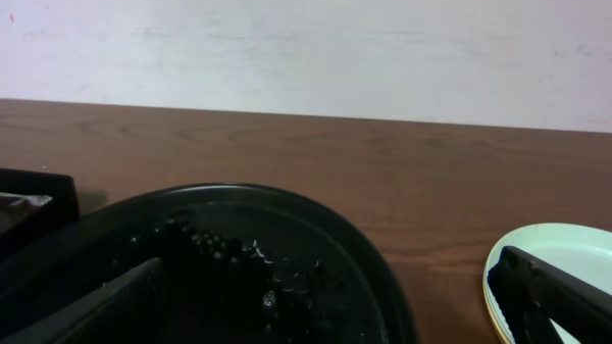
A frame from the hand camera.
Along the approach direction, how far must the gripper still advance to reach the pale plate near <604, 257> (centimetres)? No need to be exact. 17
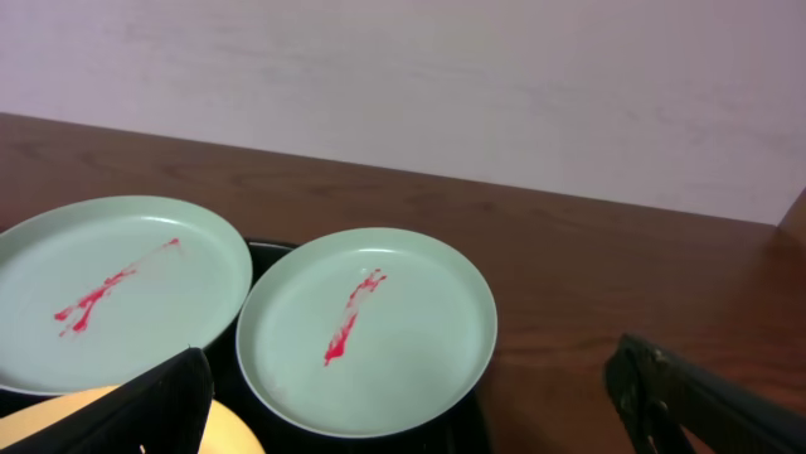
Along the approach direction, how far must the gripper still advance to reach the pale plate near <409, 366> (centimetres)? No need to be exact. 14
